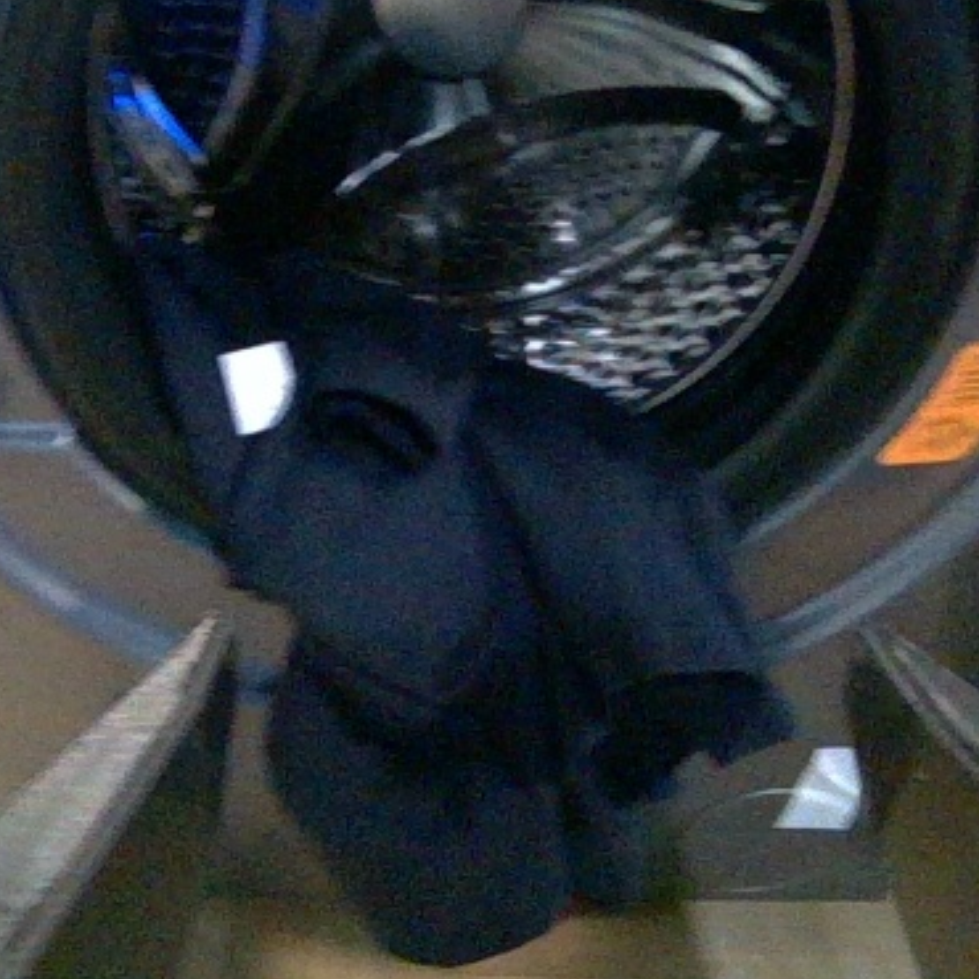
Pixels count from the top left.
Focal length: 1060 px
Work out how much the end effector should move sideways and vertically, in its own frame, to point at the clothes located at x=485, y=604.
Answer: 14 mm right, then 221 mm down.
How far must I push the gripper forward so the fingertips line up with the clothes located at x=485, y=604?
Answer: ~292 mm.
